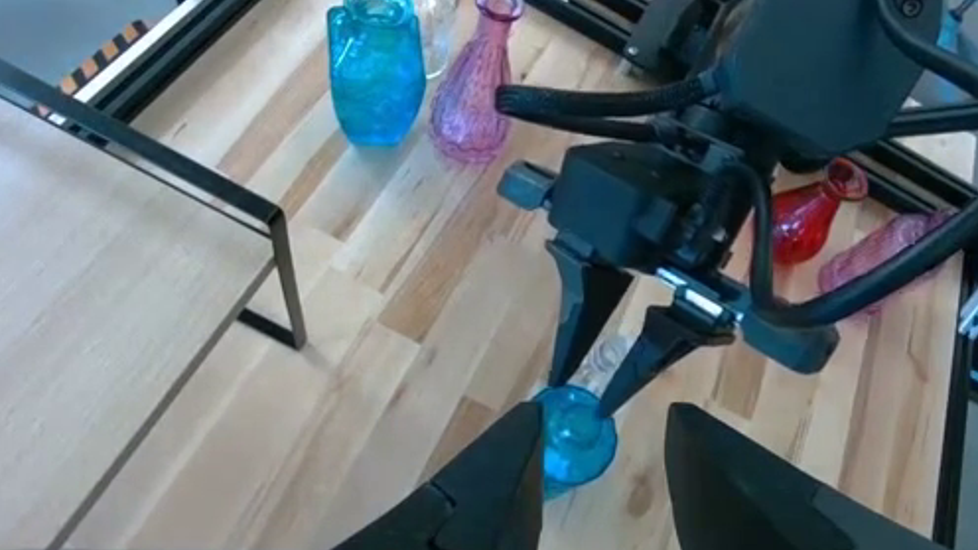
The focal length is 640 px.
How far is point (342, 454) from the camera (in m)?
0.432
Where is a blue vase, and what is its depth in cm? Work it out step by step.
Location: (375, 36)
Edge pixels: (329, 65), (422, 61)
Size in the image = √((422 − 329)² + (65 − 61)²) = 93 px
Physical size ≈ 6.5 cm
Distance from the camera = focal length × physical size / size in the image = 640 × 6.5 / 93 = 44.7 cm
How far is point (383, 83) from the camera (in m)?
0.460
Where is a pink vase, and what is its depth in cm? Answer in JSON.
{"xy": [466, 121], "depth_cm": 51.7}
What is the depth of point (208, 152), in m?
0.490
